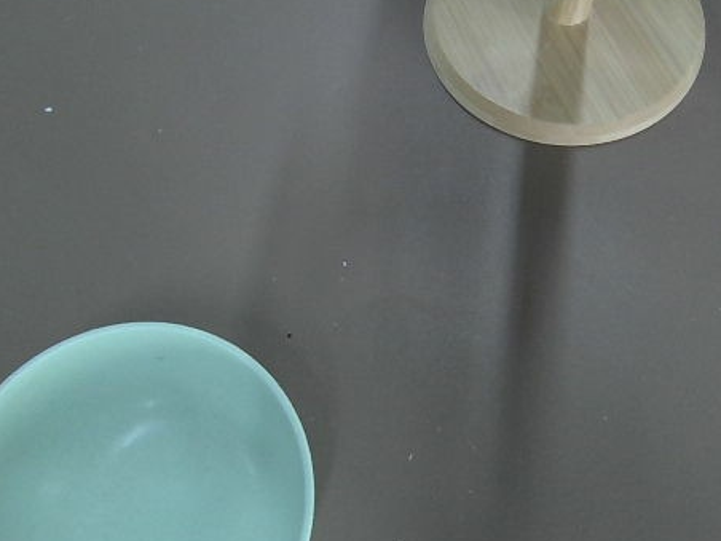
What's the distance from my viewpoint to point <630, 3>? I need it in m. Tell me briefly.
Estimated at 0.390 meters.
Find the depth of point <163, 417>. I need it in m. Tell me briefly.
Its depth is about 0.320 meters.
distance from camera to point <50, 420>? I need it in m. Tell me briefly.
Estimated at 0.301 meters.
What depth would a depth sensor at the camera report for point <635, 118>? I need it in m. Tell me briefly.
Depth: 0.367 meters.
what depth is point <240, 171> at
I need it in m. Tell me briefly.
Roughly 0.380 meters from the viewpoint.
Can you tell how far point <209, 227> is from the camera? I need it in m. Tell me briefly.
About 0.368 meters from the camera.
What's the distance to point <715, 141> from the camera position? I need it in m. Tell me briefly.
It's roughly 0.369 meters from the lens.
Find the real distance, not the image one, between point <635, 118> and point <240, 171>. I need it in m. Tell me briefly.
That's roughly 0.202 meters.
